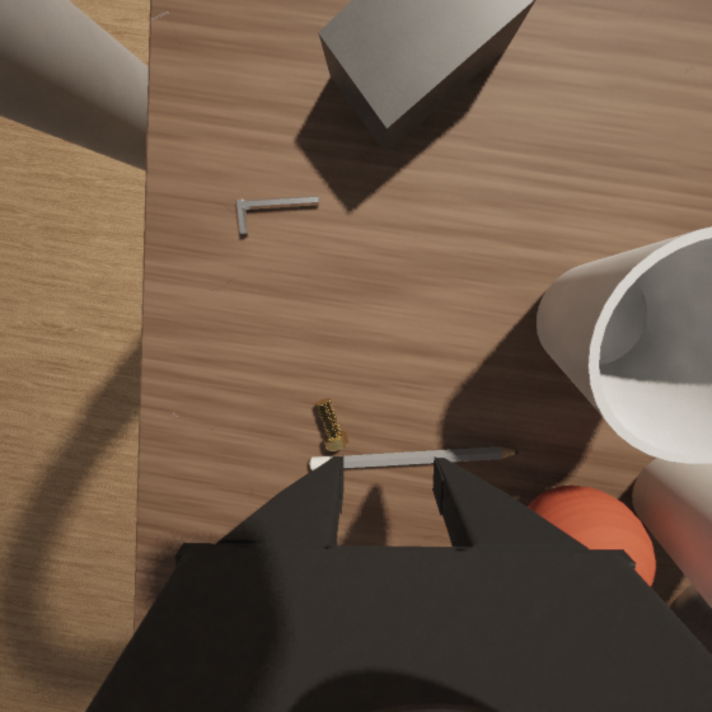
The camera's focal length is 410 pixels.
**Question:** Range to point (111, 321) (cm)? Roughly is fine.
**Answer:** About 106cm.

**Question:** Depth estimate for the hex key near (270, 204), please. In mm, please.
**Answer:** 192mm or so.

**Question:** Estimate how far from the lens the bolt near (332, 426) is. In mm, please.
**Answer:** 210mm from the camera.

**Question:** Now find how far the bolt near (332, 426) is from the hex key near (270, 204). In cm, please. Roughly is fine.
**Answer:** Estimated: 11cm.

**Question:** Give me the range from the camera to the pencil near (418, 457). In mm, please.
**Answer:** 214mm, roughly.

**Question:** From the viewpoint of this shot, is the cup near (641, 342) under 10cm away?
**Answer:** no

